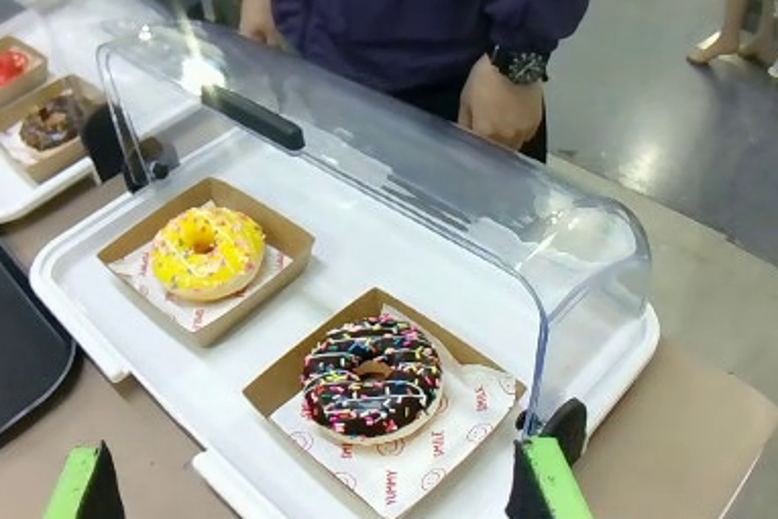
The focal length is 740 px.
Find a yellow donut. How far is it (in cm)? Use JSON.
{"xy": [208, 251], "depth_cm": 60.3}
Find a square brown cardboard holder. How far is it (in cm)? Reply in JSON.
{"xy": [282, 231], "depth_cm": 60.6}
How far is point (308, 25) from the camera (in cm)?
84.3
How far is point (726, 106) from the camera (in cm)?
219.3
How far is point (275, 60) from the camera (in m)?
0.552
